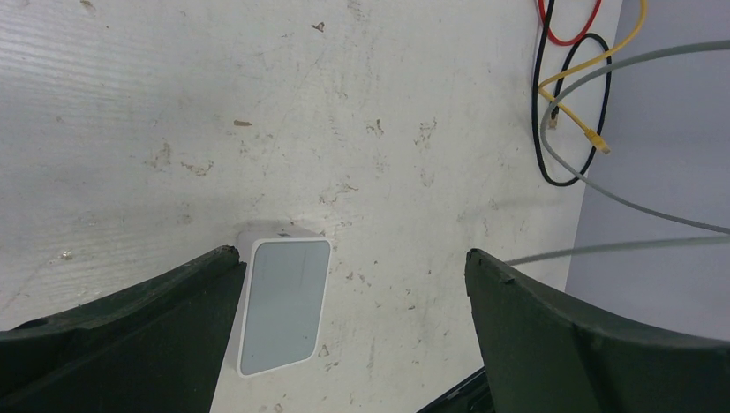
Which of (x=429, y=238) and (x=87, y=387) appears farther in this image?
(x=429, y=238)

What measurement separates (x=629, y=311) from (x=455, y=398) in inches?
17.83

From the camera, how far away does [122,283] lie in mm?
222

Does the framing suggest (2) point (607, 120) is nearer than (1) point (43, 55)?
No

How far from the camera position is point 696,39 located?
0.648m

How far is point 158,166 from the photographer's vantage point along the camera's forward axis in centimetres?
22.3

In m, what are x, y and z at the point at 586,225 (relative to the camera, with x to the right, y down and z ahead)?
(0.460, 0.040, 0.787)

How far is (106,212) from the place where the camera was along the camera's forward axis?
0.688ft

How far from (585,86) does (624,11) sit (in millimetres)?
209

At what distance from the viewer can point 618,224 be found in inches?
29.45

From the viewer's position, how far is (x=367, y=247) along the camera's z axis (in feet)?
1.178

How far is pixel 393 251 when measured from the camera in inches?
15.21

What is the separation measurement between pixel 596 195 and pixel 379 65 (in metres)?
0.645

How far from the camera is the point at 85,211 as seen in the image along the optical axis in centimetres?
20.3

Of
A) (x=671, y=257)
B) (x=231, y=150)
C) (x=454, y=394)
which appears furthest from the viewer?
(x=671, y=257)

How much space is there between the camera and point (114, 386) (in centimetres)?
7.4

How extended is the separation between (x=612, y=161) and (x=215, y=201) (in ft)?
2.540

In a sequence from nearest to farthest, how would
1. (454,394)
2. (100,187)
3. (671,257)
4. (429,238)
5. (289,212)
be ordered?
(100,187) → (289,212) → (429,238) → (454,394) → (671,257)

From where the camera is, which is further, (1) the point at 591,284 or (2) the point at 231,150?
(1) the point at 591,284

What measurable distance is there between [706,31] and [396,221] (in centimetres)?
67.5

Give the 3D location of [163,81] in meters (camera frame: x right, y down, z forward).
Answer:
(-0.115, -0.071, 0.216)

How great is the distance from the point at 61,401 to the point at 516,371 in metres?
0.096

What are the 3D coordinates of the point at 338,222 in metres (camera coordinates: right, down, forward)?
(-0.023, 0.014, 0.329)
